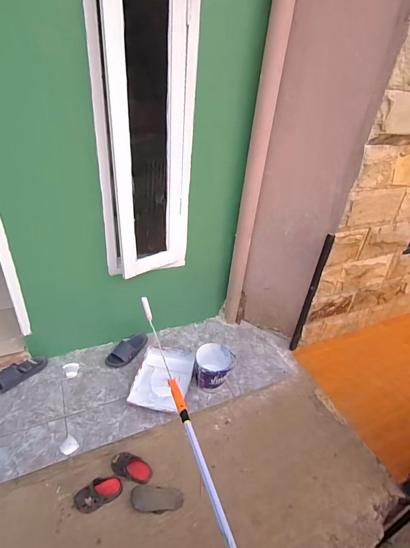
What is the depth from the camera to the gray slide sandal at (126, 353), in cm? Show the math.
Opposite edges: (109, 367), (143, 334)
Physical size across the line of sight ~ 26.2 cm
Size in pixels = sqrt((143 - 109)**2 + (367 - 334)**2) = 47 px
Focal length ~ 320 px
Depth = focal length * physical size / size in pixels = 320 * 26.2 / 47 = 178.4 cm
